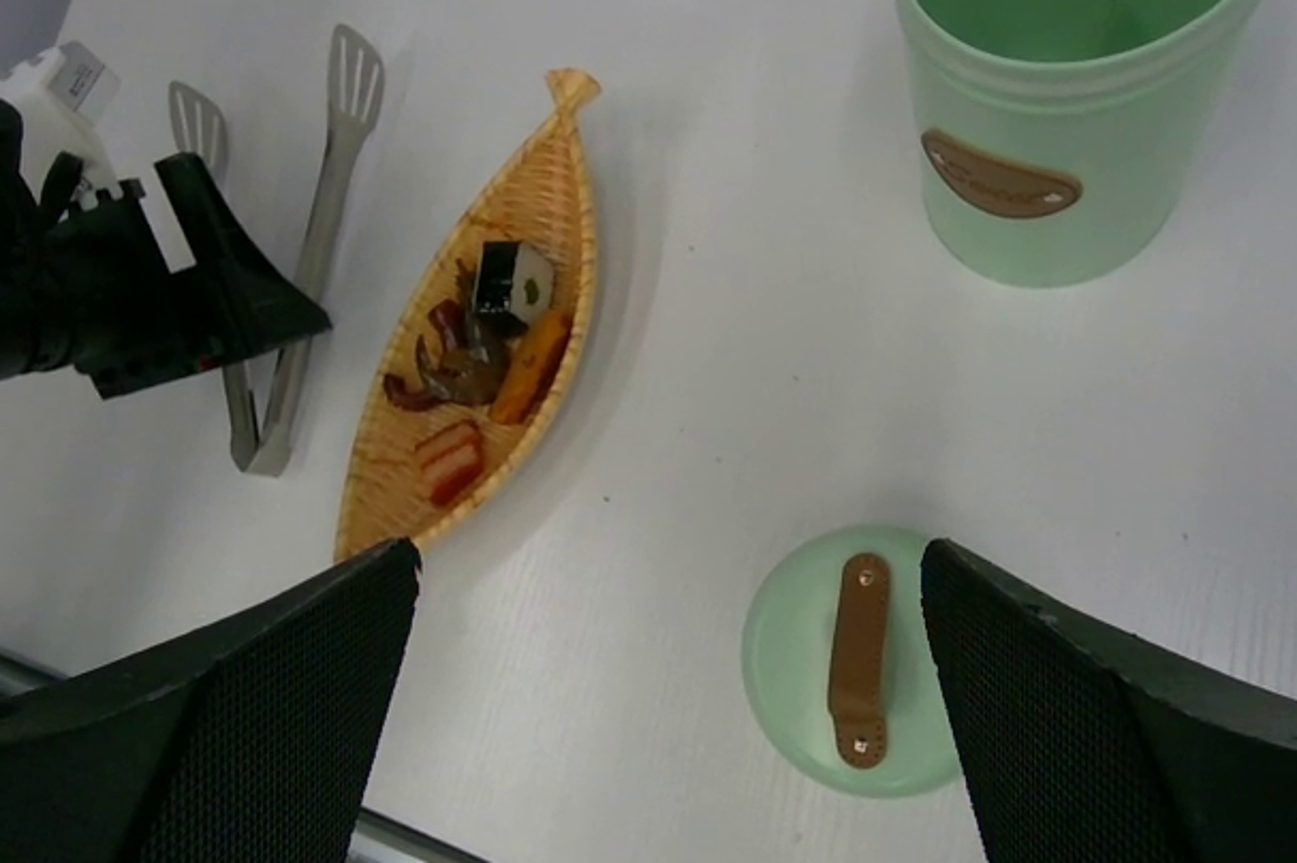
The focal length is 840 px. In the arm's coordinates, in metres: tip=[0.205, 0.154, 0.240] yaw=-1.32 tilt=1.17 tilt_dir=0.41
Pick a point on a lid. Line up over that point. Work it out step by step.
Lid: at (791, 626)
Spot straight below the gripper: (839, 616)
Offset right in the image ≈ -0.021 m
Offset up in the image ≈ -0.003 m
Image right, in the arm's axes = (cos(yaw), sin(yaw)) = (cos(-1.32), sin(-1.32)) = (0.248, -0.969)
Image up, in the arm's axes = (-sin(yaw), cos(yaw)) = (0.969, 0.248)
Move = offset right × image right + offset up × image up = -0.021 × (0.248, -0.969) + (-0.003) × (0.969, 0.248) = (-0.008, 0.020) m
Target = tip + move = (0.205, 0.154) + (-0.008, 0.020) = (0.197, 0.174) m
Length of the move = √((-0.008)² + 0.020²) = 0.022 m
Already lined up (within 0.02 m)? 0.022 ≥ 0.02, so no
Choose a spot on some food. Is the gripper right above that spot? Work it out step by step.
Food: at (539, 353)
Spot straight below the gripper: (839, 616)
Offset right in the image ≈ -0.136 m
Offset up in the image ≈ 0.124 m
Image right, in the arm's axes = (cos(yaw), sin(yaw)) = (cos(-1.32), sin(-1.32)) = (0.248, -0.969)
Image up, in the arm's axes = (-sin(yaw), cos(yaw)) = (0.969, 0.248)
Move = offset right × image right + offset up × image up = -0.136 × (0.248, -0.969) + 0.124 × (0.969, 0.248) = (0.086, 0.163) m
Target = tip + move = (0.205, 0.154) + (0.086, 0.163) = (0.291, 0.317) m
Length of the move = √(0.086² + 0.163²) = 0.184 m
Lined up (within 0.02 m)? 0.184 ≥ 0.02, so no
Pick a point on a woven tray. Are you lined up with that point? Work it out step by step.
Woven tray: at (539, 199)
Spot straight below the gripper: (839, 616)
Offset right in the image ≈ -0.145 m
Offset up in the image ≈ 0.213 m
Image right, in the arm's axes = (cos(yaw), sin(yaw)) = (cos(-1.32), sin(-1.32)) = (0.248, -0.969)
Image up, in the arm's axes = (-sin(yaw), cos(yaw)) = (0.969, 0.248)
Move = offset right × image right + offset up × image up = -0.145 × (0.248, -0.969) + 0.213 × (0.969, 0.248) = (0.170, 0.193) m
Target = tip + move = (0.205, 0.154) + (0.170, 0.193) = (0.375, 0.347) m
Length of the move = √(0.170² + 0.193²) = 0.257 m
Lined up (within 0.02 m)? 0.257 ≥ 0.02, so no
